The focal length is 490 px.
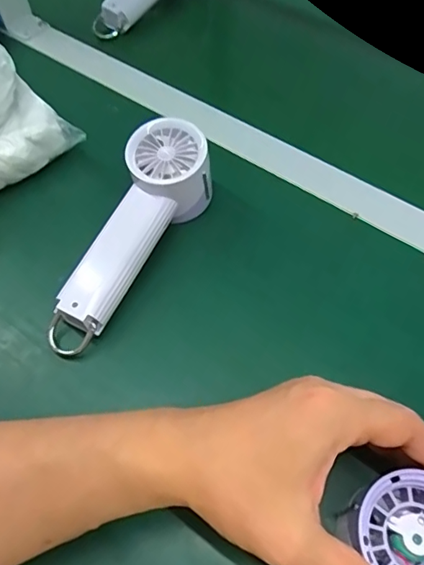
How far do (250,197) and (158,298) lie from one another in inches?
4.57

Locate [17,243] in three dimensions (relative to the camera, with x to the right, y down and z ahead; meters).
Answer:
(-0.190, -0.038, 0.475)

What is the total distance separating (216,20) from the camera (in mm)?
861

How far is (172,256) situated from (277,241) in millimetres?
96

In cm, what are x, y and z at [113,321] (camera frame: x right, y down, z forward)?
(-7.4, 2.9, 36.9)

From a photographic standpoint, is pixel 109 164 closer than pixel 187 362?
No

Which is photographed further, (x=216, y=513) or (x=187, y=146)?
(x=187, y=146)

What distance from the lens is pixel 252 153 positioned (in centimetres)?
51.7

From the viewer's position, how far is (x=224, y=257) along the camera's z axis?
1.367ft

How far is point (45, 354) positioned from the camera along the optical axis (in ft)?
1.152

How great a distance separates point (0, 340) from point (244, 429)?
20.9 centimetres

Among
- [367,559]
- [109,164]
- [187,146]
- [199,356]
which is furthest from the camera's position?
[109,164]

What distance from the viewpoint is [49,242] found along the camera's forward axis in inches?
19.78

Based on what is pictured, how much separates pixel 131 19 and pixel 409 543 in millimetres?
564

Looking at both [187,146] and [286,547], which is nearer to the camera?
[286,547]

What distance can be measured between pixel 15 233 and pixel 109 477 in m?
0.302

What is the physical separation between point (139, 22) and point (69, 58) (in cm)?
10.2

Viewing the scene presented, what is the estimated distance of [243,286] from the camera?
428 mm

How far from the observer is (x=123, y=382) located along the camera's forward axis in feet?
1.256

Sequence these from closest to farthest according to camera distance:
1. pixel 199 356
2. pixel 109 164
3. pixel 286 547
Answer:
pixel 286 547, pixel 199 356, pixel 109 164

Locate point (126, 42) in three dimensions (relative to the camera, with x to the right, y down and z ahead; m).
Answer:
(-0.101, -0.283, 0.566)

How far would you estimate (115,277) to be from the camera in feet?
1.158

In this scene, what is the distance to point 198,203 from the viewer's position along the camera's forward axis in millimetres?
399
